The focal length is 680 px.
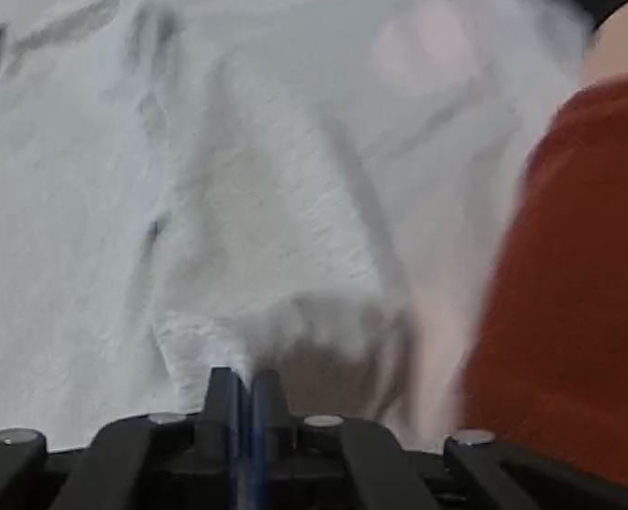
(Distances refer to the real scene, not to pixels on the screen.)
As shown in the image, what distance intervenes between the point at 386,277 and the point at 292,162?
7.9 cm

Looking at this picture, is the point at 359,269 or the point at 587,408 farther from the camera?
the point at 359,269

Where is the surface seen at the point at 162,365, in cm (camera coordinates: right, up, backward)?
(-6.4, -4.7, -28.5)

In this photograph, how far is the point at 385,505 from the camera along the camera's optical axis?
75 mm

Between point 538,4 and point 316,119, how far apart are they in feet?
0.474

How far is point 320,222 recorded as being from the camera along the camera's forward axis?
302 mm

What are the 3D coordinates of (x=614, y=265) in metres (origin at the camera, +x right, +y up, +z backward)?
(0.088, -0.004, -0.186)

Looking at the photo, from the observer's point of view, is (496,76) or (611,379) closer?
(611,379)

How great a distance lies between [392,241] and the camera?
0.966 ft

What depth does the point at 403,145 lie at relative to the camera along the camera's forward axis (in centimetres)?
32.1

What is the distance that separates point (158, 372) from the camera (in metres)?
0.283

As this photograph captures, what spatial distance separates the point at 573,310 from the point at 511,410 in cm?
3.3

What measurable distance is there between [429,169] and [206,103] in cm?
12.3

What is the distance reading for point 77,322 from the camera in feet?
1.013

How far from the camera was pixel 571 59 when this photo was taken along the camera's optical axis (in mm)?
325

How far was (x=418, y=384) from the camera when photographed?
25.5 cm
